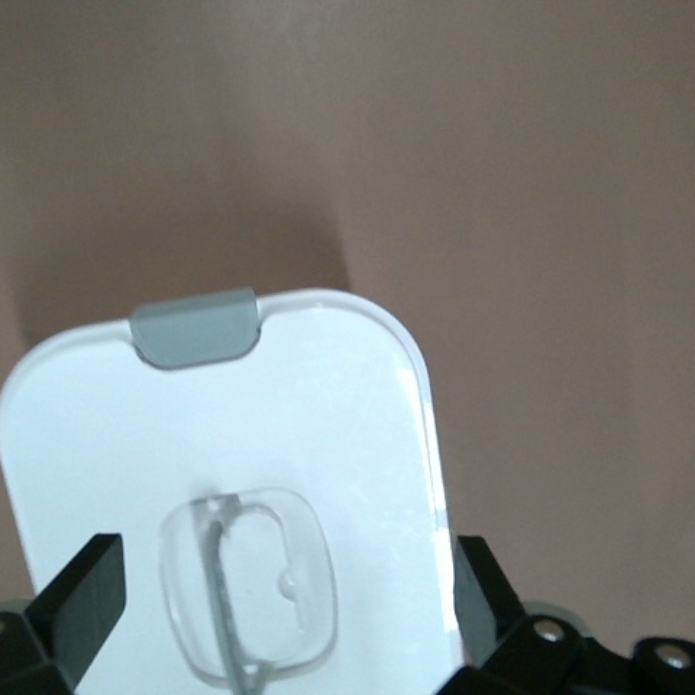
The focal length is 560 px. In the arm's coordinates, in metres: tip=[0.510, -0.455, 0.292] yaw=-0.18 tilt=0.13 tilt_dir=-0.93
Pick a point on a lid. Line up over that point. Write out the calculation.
Lid: pixel (259, 466)
Where the gripper would land: (280, 423)
Offset right in the picture ~ -0.013 m
Offset up in the picture ~ -0.026 m
Picture right, in the arm's axes = (cos(yaw), sin(yaw)) = (cos(-0.18), sin(-0.18)) = (0.984, -0.179)
Picture up, in the arm's axes = (-sin(yaw), cos(yaw)) = (0.179, 0.984)
Move = offset right * picture right + offset up * picture up = -0.013 * (0.984, -0.179) + (-0.026) * (0.179, 0.984) = (-0.017, -0.023) m
New position = tip + move = (0.510, -0.455) + (-0.017, -0.023) = (0.493, -0.478) m
Length of the move = sqrt((-0.017)**2 + (-0.023)**2) = 0.029 m
Lined up before the move (within 0.02 m)? 0.029 >= 0.02, so no
